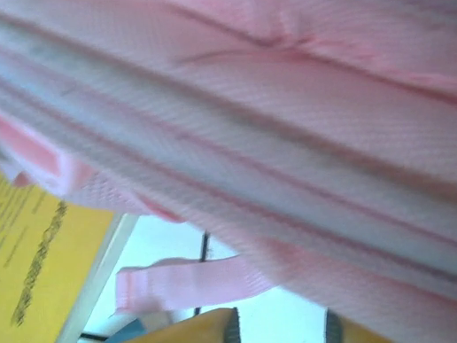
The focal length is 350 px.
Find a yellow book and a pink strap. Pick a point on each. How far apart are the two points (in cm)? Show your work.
Yellow book: at (56, 249), depth ≈ 22.5 cm
Pink strap: at (174, 284), depth ≈ 20.3 cm
Gap across the image ≈ 8.5 cm
Depth gap = 22.5 - 20.3 = 2.2 cm
Total distance = sqrt(gap across the image^2 + depth gap^2) = sqrt(8.5^2 + 2.2^2) = 8.8 cm
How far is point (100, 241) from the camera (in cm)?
21.2
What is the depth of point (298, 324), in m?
0.174
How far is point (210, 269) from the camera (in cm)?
19.8
